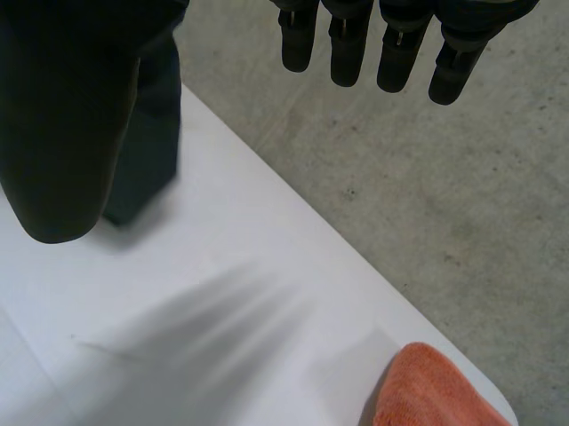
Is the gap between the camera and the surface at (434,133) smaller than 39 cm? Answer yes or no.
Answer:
No
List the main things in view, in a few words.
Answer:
Black robot fingers, white table, orange cloth, grey floor
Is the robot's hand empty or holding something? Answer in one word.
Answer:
Empty
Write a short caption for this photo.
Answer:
Robot hand above a white table
